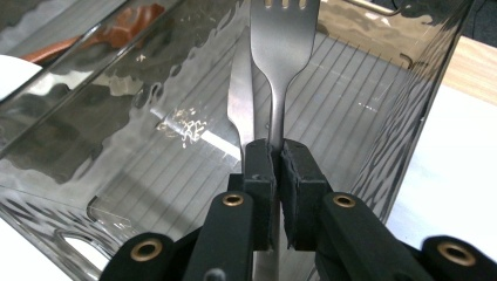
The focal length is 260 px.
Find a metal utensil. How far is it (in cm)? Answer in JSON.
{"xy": [240, 91], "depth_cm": 21.2}
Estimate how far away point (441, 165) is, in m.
0.182
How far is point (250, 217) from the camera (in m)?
0.062
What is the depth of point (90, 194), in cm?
17.7
